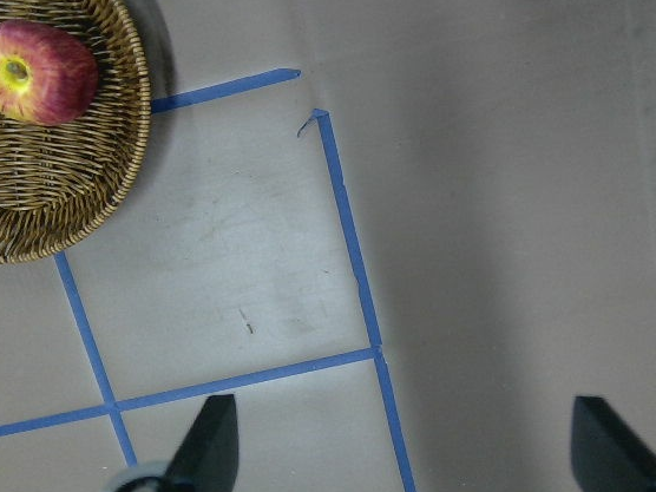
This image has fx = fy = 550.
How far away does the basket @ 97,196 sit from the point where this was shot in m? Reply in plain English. I'd estimate 0.416m.
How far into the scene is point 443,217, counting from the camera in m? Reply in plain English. Close to 0.427m.
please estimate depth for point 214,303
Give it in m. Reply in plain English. Looks like 0.450m.
